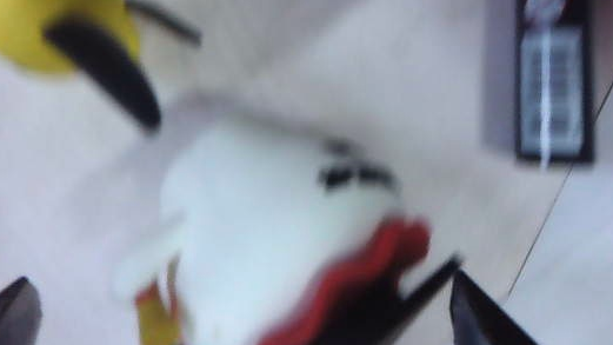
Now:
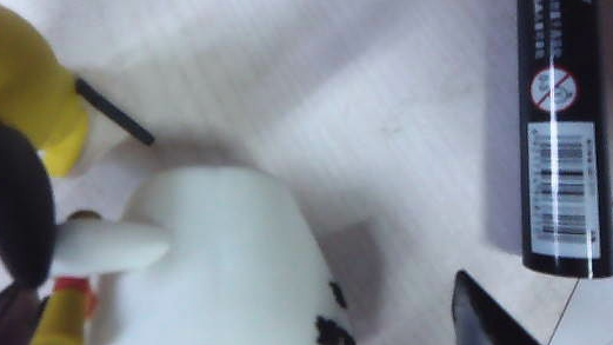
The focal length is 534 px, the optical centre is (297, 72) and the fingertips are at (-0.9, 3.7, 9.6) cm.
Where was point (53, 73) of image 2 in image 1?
out of view
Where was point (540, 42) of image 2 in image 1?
out of view
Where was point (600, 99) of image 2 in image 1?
[588, 11]
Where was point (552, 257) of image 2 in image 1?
[541, 151]
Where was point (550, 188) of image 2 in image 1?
[540, 92]
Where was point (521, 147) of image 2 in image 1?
[516, 58]
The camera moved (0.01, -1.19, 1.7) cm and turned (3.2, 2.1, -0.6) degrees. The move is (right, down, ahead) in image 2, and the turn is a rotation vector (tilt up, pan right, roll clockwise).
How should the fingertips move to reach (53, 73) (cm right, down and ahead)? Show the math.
In image 1: out of view, so can't triangulate
Depth ~ 10.5 cm
Right of the camera = (x - centre x) * depth / focal length = (53 - 297) * 10.5 / 534 = -4.8 cm
Down from the camera = (y - centre y) * depth / focal length = (73 - 72) * 10.5 / 534 = 0.0 cm
From the fingertips = (right, down, depth) - fingertips = (-4.8, 0.0, 10.5) - (-0.9, 3.7, 9.6) = (-3.9, -3.7, 0.9) cm
If I closed now, would that point be between the fingertips? no
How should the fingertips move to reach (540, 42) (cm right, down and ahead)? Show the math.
In image 1: out of view, so can't triangulate
Depth ~ 11.8 cm
Right of the camera = (x - centre x) * depth / focal length = (540 - 297) * 11.8 / 534 = 5.4 cm
Down from the camera = (y - centre y) * depth / focal length = (42 - 72) * 11.8 / 534 = -0.7 cm
From the fingertips = (right, down, depth) - fingertips = (5.4, -0.7, 11.8) - (-0.9, 3.7, 9.6) = (6.3, -4.4, 2.2) cm
If I closed now, would that point be between the fingertips? no
